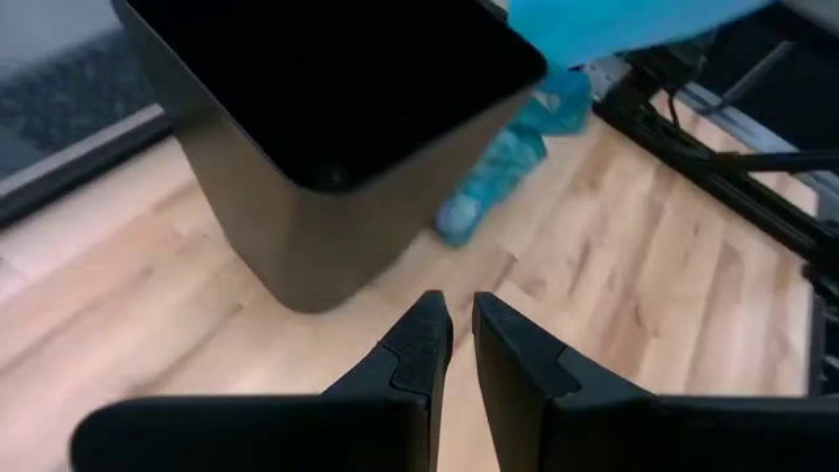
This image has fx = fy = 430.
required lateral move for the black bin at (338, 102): left
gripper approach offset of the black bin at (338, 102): 13 inches
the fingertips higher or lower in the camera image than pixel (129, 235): lower
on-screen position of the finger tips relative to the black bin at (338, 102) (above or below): below
